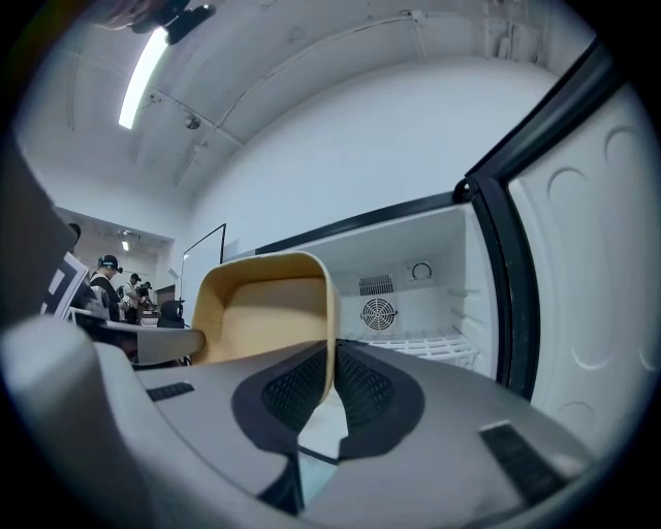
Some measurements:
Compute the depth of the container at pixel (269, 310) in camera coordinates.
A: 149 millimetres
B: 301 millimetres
A
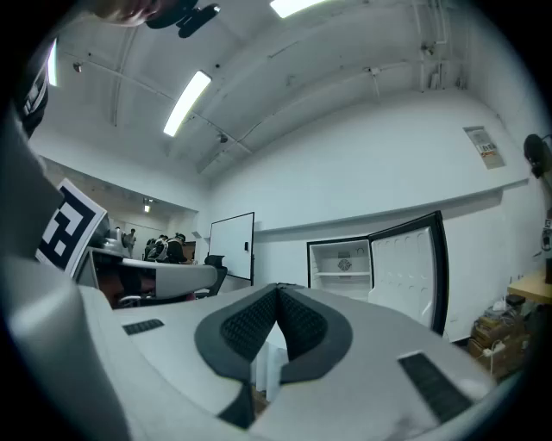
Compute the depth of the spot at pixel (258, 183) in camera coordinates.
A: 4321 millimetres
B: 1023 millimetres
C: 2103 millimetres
C
